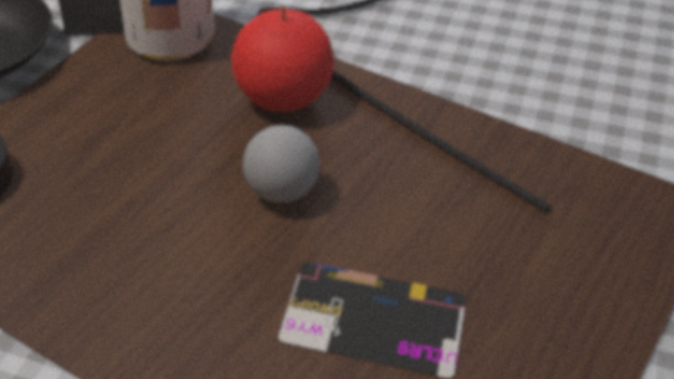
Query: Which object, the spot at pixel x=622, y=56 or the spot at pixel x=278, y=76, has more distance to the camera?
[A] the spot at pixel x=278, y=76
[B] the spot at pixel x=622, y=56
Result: [B] the spot at pixel x=622, y=56
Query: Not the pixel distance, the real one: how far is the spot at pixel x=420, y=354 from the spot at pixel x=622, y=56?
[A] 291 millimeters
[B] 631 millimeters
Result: [A] 291 millimeters
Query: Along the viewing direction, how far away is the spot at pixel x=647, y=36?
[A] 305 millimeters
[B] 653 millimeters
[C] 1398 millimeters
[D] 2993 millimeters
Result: [B] 653 millimeters
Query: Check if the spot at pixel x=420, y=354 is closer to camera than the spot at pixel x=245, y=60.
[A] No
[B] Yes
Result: [B] Yes
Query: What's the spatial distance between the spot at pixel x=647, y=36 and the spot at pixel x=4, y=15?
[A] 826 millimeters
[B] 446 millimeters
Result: [B] 446 millimeters
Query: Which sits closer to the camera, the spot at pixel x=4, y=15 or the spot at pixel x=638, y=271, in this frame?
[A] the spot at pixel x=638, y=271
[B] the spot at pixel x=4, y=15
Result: [A] the spot at pixel x=638, y=271
